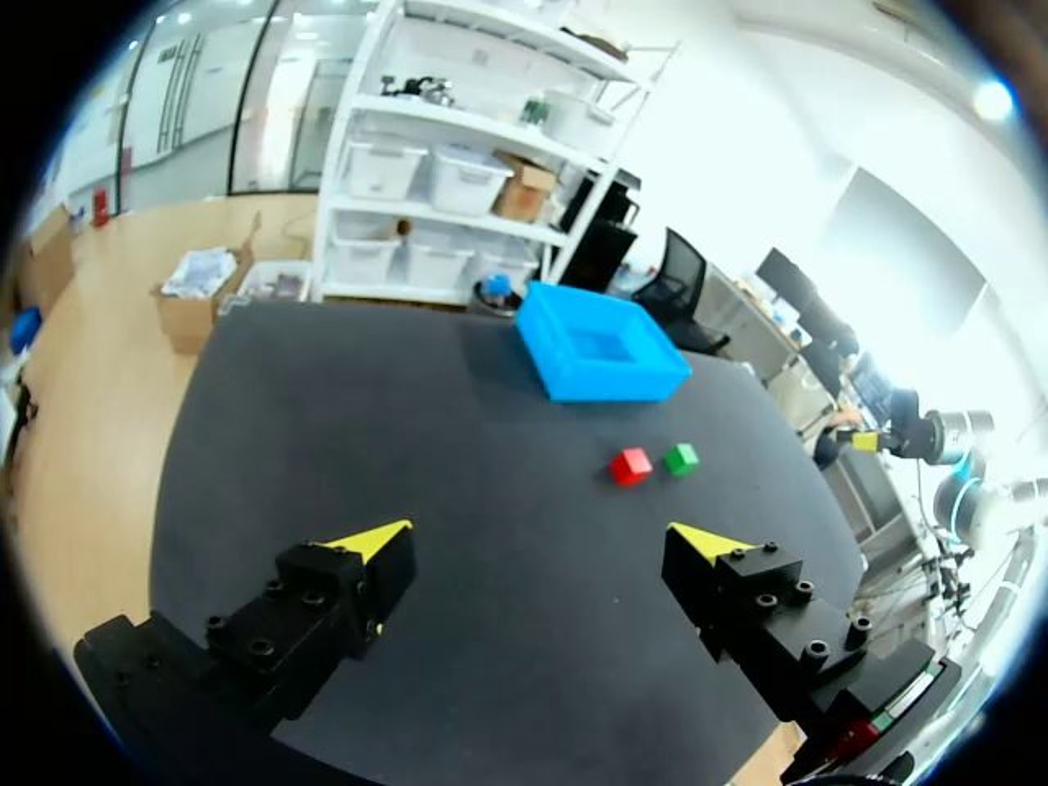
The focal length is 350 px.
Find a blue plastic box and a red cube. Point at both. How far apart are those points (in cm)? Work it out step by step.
Blue plastic box: pixel (598, 347), depth ≈ 55.8 cm
Red cube: pixel (631, 465), depth ≈ 36.4 cm
Difference across the image ≈ 15.8 cm
Depth difference = 55.8 − 36.4 = 19.4 cm
Straight-line distance = √(difference across the image² + depth difference²) = √(15.8² + 19.4²) = 25.0 cm
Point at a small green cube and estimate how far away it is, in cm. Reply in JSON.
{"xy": [682, 459], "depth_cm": 41.5}
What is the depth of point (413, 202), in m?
1.10
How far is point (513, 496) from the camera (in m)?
0.31
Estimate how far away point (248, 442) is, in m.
0.21
